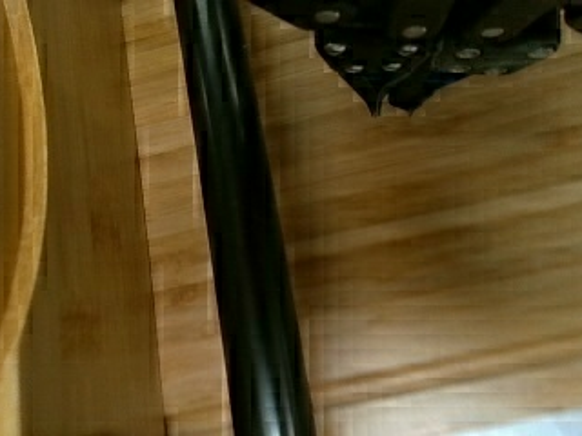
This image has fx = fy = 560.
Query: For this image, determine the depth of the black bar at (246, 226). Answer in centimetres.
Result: Roughly 16 centimetres.
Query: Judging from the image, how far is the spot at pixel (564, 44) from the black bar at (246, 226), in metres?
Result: Roughly 0.16 metres.
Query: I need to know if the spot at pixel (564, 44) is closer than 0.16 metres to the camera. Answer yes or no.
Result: No.
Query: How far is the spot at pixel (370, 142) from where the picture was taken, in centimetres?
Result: Roughly 23 centimetres.
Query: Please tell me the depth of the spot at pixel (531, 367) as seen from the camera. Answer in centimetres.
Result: Roughly 20 centimetres.
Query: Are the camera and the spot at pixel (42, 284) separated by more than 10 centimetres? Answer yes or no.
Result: Yes.
